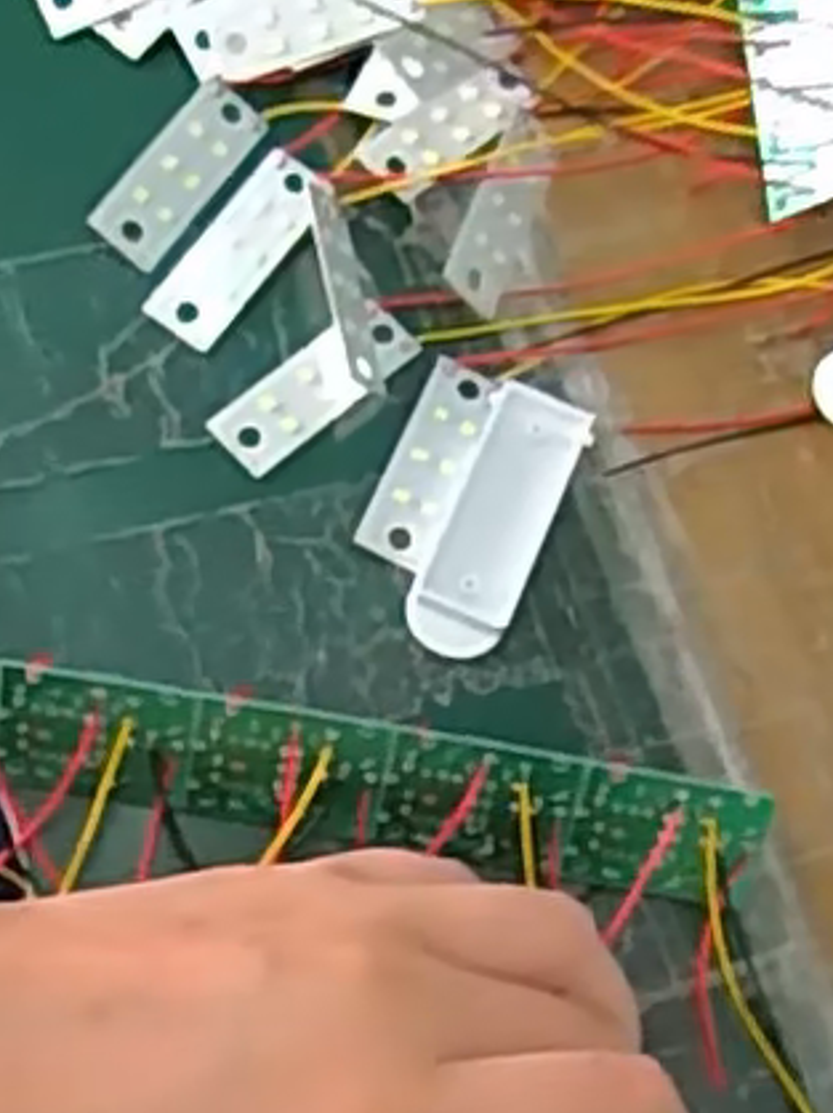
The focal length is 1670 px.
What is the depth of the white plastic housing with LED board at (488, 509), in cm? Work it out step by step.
Opposite edges: (530, 386), (416, 643)
True size ~ 5.6 cm
Size in the image = sqrt((530 - 416)**2 + (643 - 386)**2) = 281 px
Distance = focal length * true size / size in the image = 1670 * 5.6 / 281 = 33.3 cm
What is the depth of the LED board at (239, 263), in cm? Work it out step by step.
Opposite edges: (307, 168), (170, 332)
True size ~ 4.5 cm
Size in the image = sqrt((307 - 170)**2 + (332 - 168)**2) = 214 px
Distance = focal length * true size / size in the image = 1670 * 4.5 / 214 = 35.1 cm
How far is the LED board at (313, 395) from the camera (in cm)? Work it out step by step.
Opposite edges: (229, 455), (399, 324)
True size ~ 4.4 cm
Size in the image = sqrt((399 - 229)**2 + (455 - 324)**2) = 215 px
Distance = focal length * true size / size in the image = 1670 * 4.4 / 215 = 34.2 cm
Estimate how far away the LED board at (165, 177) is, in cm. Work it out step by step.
Opposite edges: (242, 96), (115, 250)
True size ~ 4.2 cm
Size in the image = sqrt((242 - 115)**2 + (250 - 96)**2) = 200 px
Distance = focal length * true size / size in the image = 1670 * 4.2 / 200 = 35.1 cm
